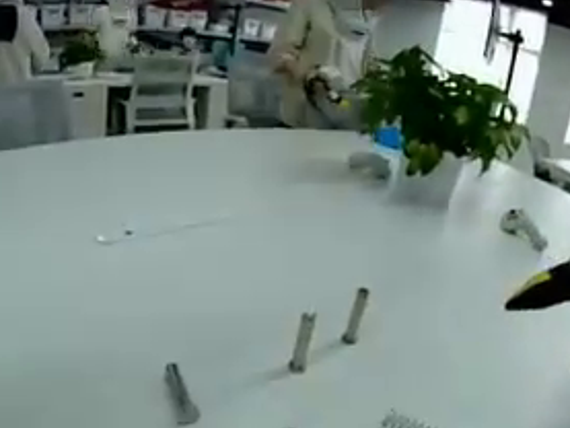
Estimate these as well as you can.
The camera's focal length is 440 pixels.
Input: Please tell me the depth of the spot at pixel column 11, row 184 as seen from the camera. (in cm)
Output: Close to 70 cm.
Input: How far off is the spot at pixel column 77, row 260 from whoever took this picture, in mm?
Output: Approximately 482 mm.
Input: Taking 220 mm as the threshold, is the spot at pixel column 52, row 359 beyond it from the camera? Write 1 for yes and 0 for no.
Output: 1
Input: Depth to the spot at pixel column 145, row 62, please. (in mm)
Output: Estimated at 2873 mm.
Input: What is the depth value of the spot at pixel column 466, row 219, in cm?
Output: I'd say 90 cm.
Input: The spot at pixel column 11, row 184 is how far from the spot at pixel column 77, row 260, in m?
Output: I get 0.36 m.
